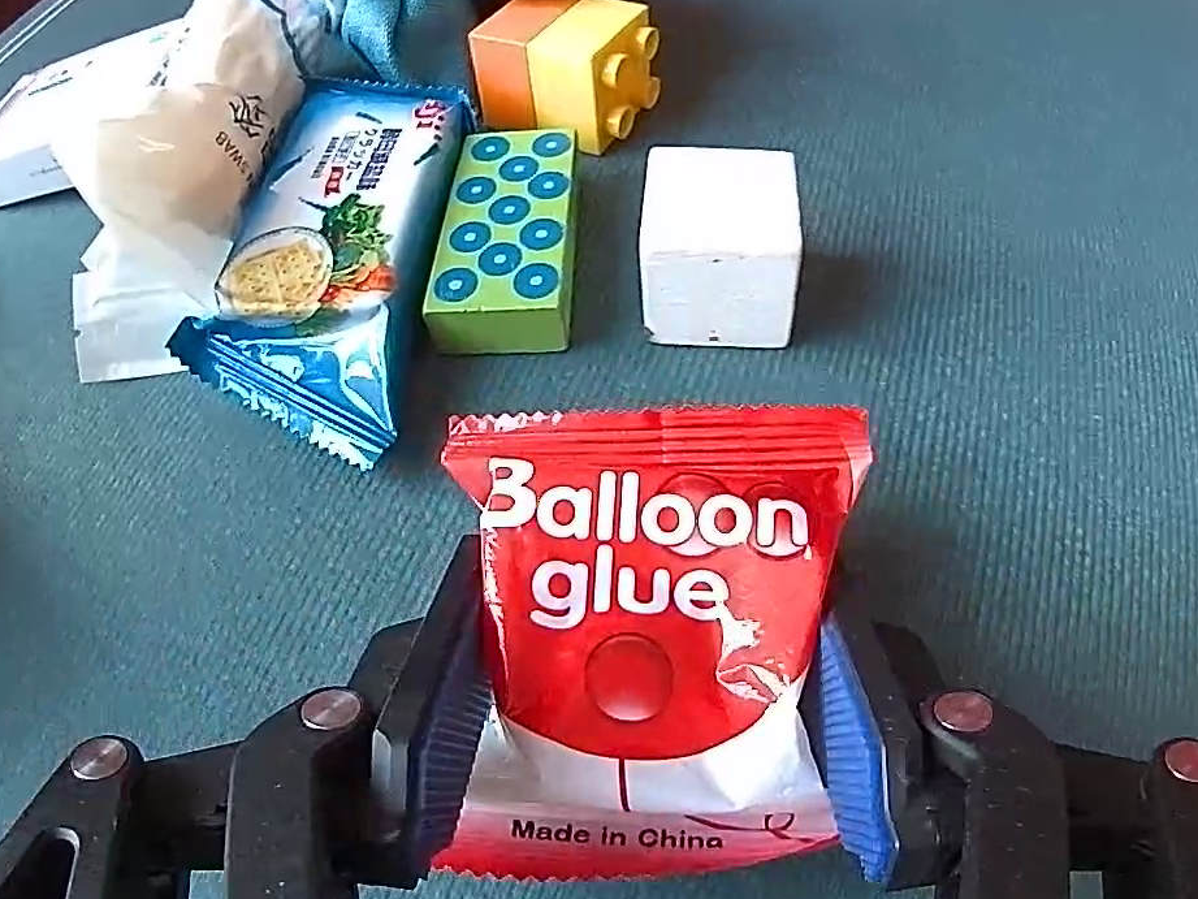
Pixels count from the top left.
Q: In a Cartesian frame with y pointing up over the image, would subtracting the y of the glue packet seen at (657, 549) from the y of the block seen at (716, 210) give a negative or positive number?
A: positive
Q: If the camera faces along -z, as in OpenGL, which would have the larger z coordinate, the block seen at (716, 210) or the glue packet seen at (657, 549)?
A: the glue packet
